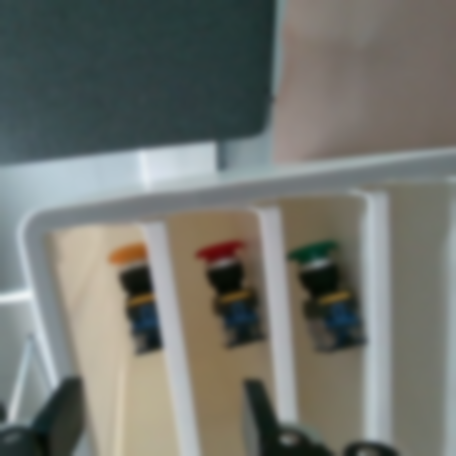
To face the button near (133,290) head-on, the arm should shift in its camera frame up.
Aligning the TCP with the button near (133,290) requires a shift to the left.
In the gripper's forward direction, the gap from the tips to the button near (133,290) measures 13.0 cm.
